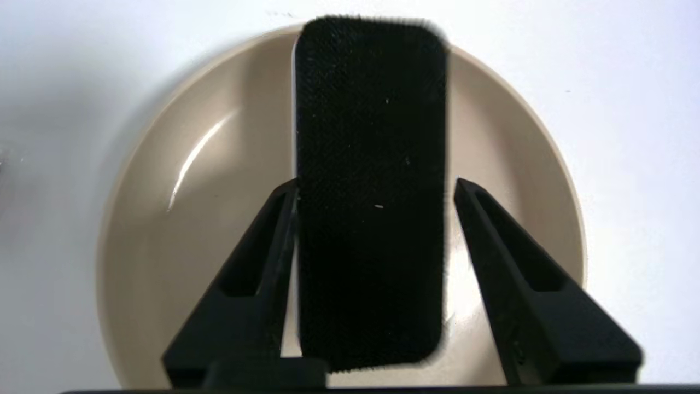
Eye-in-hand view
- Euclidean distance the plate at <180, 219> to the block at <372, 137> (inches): 4.4
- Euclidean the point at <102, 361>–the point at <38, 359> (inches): 1.1
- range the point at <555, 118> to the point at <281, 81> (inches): 6.3
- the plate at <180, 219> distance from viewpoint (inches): 6.7
